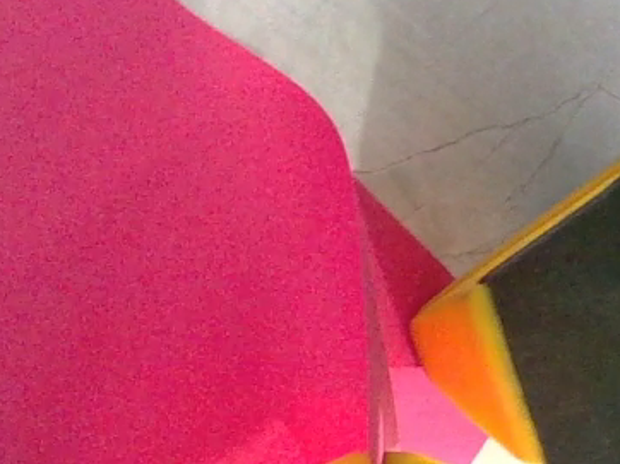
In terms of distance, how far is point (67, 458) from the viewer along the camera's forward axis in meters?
0.124

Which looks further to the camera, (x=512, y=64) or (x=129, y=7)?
(x=512, y=64)

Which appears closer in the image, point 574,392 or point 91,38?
point 574,392

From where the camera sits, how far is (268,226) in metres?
0.135

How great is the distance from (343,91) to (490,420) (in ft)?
0.242

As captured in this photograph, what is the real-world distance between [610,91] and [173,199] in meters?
0.118

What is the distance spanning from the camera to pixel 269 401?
0.438ft

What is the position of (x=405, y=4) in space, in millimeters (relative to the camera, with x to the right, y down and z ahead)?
(22, -51, 151)

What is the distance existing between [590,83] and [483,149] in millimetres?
39

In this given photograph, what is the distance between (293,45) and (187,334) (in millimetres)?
63

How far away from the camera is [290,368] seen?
0.443 feet

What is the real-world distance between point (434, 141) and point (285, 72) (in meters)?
0.038

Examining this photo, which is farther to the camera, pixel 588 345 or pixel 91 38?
pixel 91 38

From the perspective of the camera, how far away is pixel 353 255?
0.461 feet

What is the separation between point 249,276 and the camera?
5.26 inches

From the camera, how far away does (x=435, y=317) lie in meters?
0.129

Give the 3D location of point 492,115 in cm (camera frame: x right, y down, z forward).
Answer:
(4.4, -2.8, 15.8)

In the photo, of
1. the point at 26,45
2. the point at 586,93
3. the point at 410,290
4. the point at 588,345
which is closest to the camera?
the point at 588,345

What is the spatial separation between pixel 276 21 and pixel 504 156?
0.062 meters

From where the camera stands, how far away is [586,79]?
169mm

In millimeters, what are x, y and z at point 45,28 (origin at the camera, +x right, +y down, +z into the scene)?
(-47, -36, 125)

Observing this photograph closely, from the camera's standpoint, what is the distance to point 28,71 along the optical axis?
0.406ft

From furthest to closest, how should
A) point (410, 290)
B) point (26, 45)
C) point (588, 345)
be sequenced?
point (410, 290), point (26, 45), point (588, 345)
